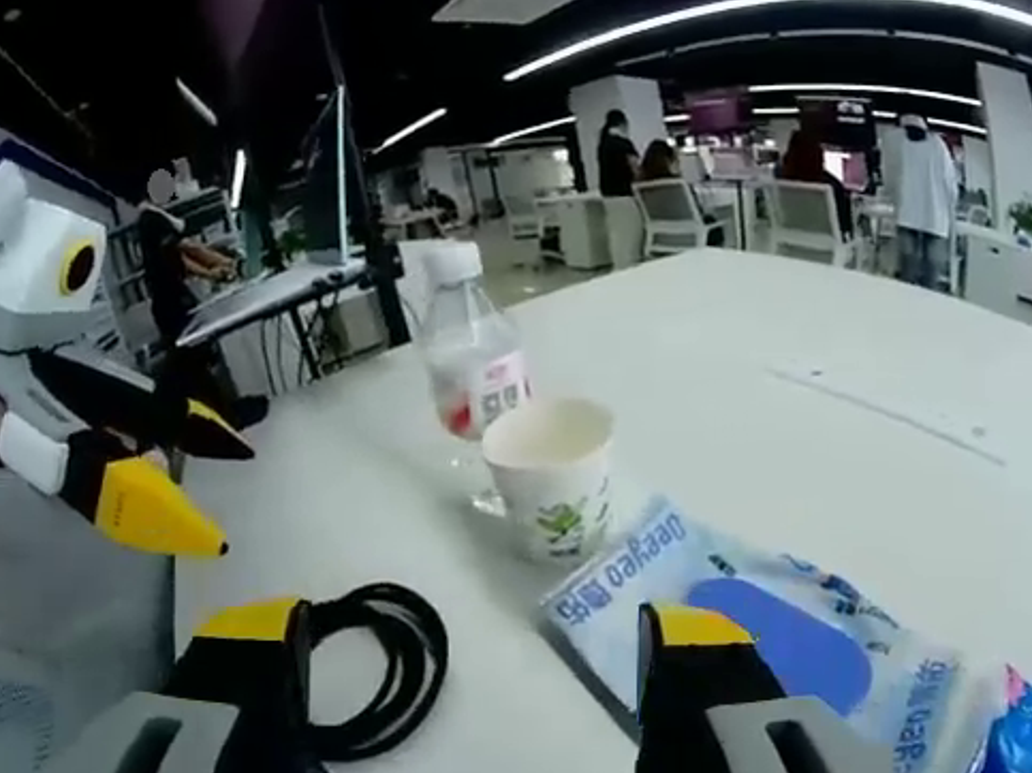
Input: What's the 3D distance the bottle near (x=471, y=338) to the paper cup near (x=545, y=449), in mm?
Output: Looks like 75 millimeters.
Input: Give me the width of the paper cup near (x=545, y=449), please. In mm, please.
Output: It measures about 57 millimeters.
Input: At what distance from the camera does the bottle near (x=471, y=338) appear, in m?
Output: The depth is 0.252 meters.
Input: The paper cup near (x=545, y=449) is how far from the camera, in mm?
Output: Approximately 228 millimeters.
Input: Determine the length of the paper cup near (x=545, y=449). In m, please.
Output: close to 0.092 meters
